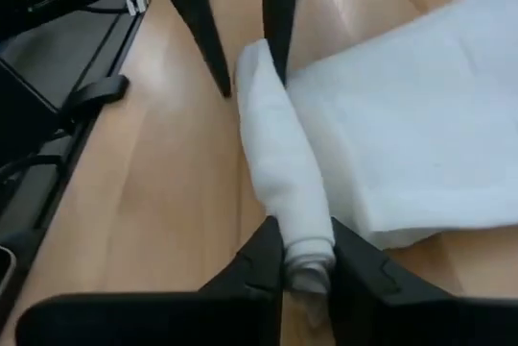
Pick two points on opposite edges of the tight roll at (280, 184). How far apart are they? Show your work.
True size ~ 2.2 cm
Edges: (256, 194), (318, 171)
Size in pixels = sqrt((318 - 256)**2 + (194 - 171)**2) = 66 px
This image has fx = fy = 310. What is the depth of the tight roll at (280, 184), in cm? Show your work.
Distance = focal length * true size / size in pixels = 310 * 2.2 / 66 = 10.3 cm
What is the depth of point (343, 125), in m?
0.133
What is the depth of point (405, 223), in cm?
10.1
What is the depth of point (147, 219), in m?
0.139
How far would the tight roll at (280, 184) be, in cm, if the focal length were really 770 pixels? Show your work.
Distance = focal length * true size / size in pixels = 770 * 2.2 / 66 = 25.7 cm
